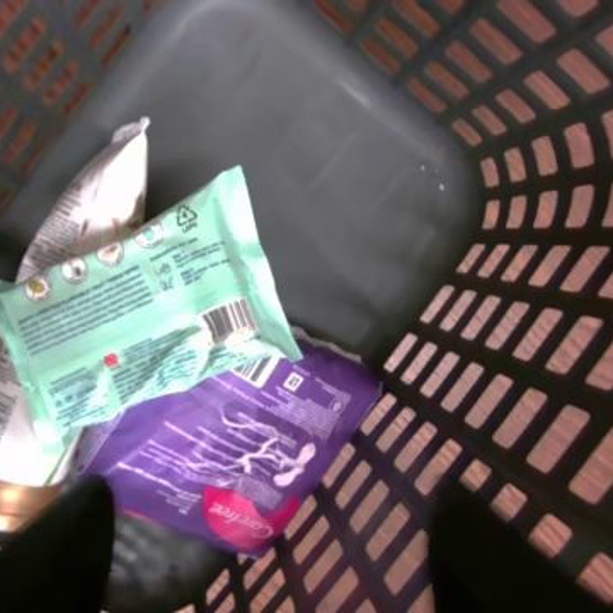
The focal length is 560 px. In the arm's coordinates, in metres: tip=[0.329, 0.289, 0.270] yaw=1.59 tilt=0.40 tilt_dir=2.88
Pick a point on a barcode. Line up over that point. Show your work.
Barcode: pixel (229, 317)
Going straight down, the gripper lands at: (220, 362)
Error right in the image ~ 0.003 m
Error up in the image ~ 0.020 m
Image right, in the arm's axes = (cos(yaw), sin(yaw)) = (cos(1.59), sin(1.59)) = (-0.019, 1.000)
Image up, in the arm's axes = (-sin(yaw), cos(yaw)) = (-1.000, -0.019)
Move = error right * image right + error up * image up = 0.003 * (-0.019, 1.000) + 0.020 * (-1.000, -0.019) = (-0.020, 0.003) m
Goal = tip + move = (0.329, 0.289) + (-0.020, 0.003) = (0.309, 0.292) m
Length of the move = sqrt((-0.020)**2 + 0.003**2) = 0.02022 m
Lined up to begin with (within 0.02 m)? 0.02022 >= 0.02, so no
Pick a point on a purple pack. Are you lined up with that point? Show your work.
Purple pack: pixel (213, 457)
Going straight down, the gripper lands at: (220, 362)
Error right in the image ~ -0.001 m
Error up in the image ~ -0.053 m
Image right, in the arm's axes = (cos(yaw), sin(yaw)) = (cos(1.59), sin(1.59)) = (-0.019, 1.000)
Image up, in the arm's axes = (-sin(yaw), cos(yaw)) = (-1.000, -0.019)
Move = error right * image right + error up * image up = -0.001 * (-0.019, 1.000) + (-0.053) * (-1.000, -0.019) = (0.053, 0.000) m
Goal = tip + move = (0.329, 0.289) + (0.053, 0.000) = (0.382, 0.289) m
Length of the move = sqrt(0.053**2 + 0.000**2) = 0.053 m
Lined up (within 0.02 m)? 0.053 >= 0.02, so no
